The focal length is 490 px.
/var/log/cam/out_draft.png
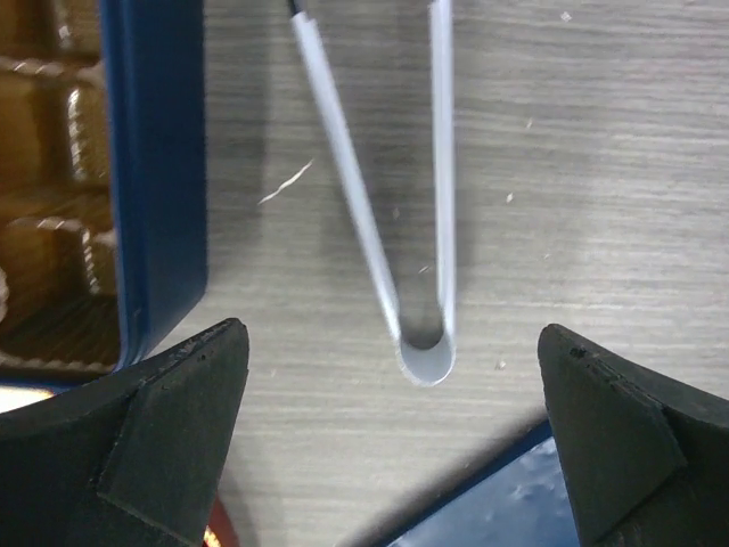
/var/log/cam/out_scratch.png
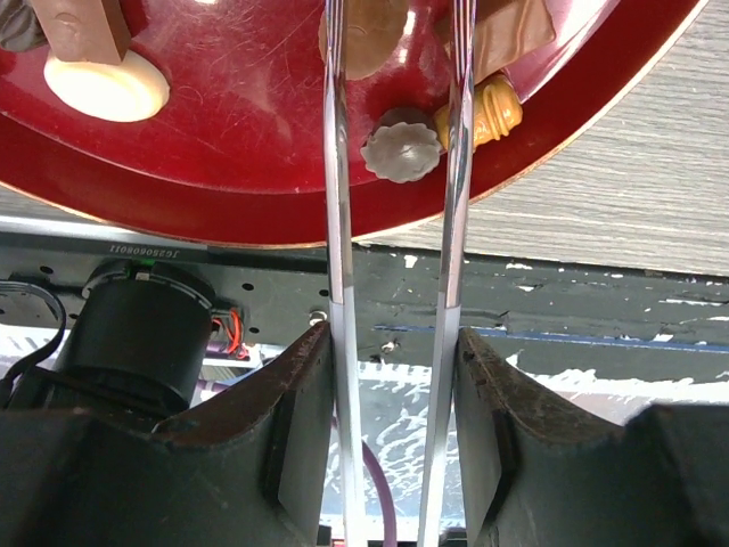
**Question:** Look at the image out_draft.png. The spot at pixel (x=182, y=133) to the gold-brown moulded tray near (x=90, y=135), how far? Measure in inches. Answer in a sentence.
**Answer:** The vector from the spot at pixel (x=182, y=133) to the gold-brown moulded tray near (x=90, y=135) has a length of 1.6 inches.

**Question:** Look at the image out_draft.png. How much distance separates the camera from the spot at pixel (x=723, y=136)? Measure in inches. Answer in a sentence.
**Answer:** The depth of the spot at pixel (x=723, y=136) is 6.7 inches.

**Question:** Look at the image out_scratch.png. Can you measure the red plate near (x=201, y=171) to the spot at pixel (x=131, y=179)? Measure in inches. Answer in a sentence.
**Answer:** The straight-line distance between the red plate near (x=201, y=171) and the spot at pixel (x=131, y=179) is 1.2 inches.

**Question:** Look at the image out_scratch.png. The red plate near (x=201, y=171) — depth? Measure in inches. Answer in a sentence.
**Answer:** Relative to the camera, the red plate near (x=201, y=171) sits at a depth of 8.6 inches.

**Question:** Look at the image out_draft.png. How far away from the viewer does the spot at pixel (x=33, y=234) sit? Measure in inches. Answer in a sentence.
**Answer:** The spot at pixel (x=33, y=234) is at a depth of 6.5 inches.

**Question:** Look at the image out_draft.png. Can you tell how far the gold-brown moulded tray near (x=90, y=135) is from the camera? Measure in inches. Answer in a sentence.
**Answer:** Along the camera's viewing axis, the gold-brown moulded tray near (x=90, y=135) is 7.0 inches out.

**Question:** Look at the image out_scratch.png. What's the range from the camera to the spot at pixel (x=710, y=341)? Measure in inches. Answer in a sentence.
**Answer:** The estimated depth of the spot at pixel (x=710, y=341) from the camera is 11.9 inches.

